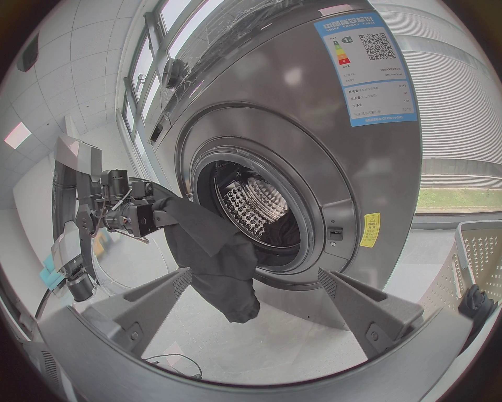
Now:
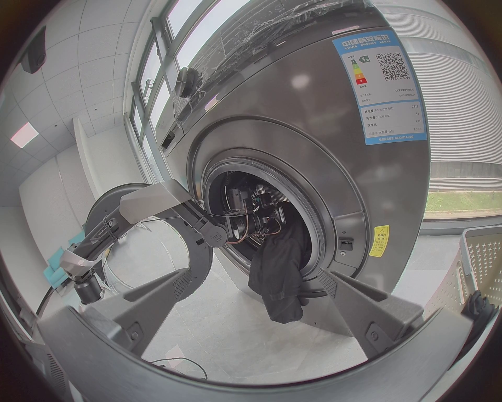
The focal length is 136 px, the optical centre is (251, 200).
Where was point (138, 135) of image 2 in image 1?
[131, 132]
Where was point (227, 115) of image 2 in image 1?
[212, 103]
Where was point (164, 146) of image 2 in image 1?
[152, 139]
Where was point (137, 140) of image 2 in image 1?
[129, 137]
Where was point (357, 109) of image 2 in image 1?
[340, 90]
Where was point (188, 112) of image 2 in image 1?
[174, 102]
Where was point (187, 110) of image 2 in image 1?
[173, 101]
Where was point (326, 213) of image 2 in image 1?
[314, 201]
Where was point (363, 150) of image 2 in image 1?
[349, 133]
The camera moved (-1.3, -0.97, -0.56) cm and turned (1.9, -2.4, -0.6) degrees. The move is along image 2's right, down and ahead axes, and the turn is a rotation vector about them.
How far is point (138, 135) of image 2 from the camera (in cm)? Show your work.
Same point in image 1: (131, 132)
Lens distortion: too large to triangulate
Estimated depth ≈ 268.5 cm
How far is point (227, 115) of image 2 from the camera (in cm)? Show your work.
Same point in image 1: (212, 103)
Lens distortion: too large to triangulate
Estimated depth ≈ 18.3 cm
